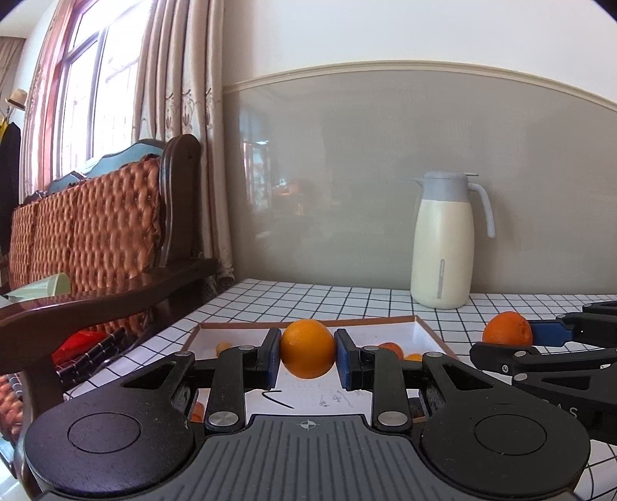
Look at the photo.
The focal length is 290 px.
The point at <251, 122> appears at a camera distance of 71.6 centimetres.
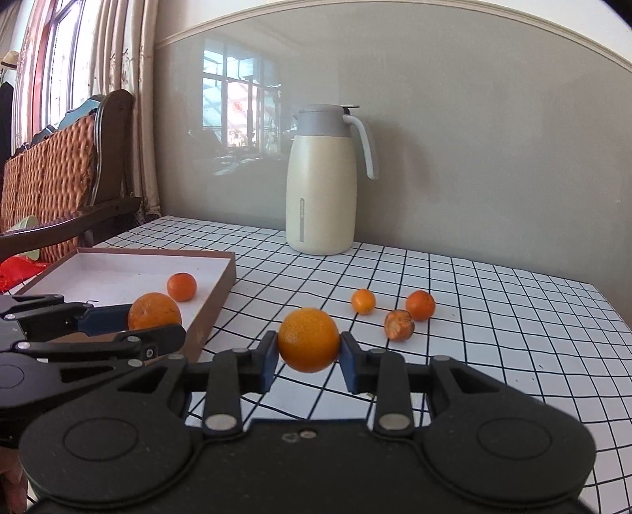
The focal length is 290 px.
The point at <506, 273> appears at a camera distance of 49.4 centimetres.
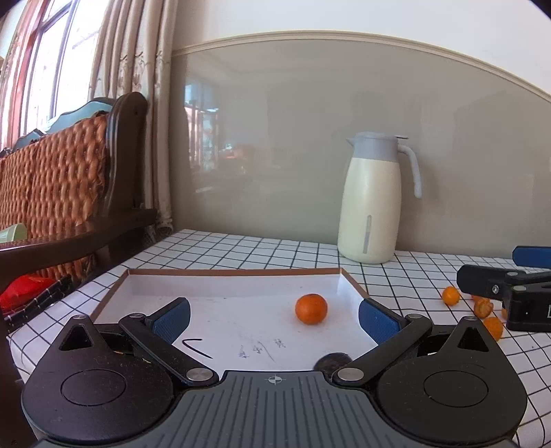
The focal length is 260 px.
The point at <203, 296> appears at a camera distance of 37.0 centimetres.
